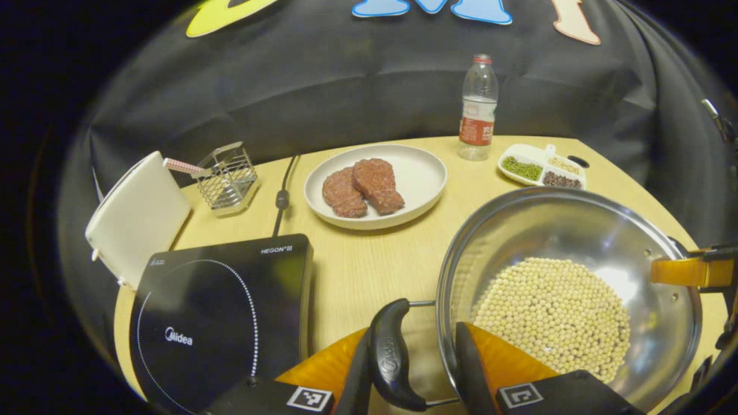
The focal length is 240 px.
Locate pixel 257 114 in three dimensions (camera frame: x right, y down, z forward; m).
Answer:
(-0.259, -0.237, 0.452)

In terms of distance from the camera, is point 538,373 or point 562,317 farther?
point 562,317

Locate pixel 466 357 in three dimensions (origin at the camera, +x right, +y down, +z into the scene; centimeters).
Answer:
(4.5, 8.5, 8.8)

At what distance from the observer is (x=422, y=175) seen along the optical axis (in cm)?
37.9

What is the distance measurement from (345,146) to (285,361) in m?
0.489

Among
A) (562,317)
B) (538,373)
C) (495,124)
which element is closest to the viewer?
(538,373)

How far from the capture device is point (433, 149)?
45.8 cm

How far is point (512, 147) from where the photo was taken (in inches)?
15.28

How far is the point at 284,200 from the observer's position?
0.331 m

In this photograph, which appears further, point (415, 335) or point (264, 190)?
point (264, 190)

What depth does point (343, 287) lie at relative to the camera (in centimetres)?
23.9

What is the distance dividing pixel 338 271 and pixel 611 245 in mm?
322

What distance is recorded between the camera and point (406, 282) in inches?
9.11

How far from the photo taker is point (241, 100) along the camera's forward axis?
42.3cm

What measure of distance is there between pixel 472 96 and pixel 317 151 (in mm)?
356

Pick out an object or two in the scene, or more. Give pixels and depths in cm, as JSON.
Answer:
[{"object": "cooktop", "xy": [221, 311], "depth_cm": 16.4}, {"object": "pot", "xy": [568, 289], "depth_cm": 16.3}]

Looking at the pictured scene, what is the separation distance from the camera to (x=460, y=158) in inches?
16.28

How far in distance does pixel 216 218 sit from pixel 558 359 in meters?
0.568
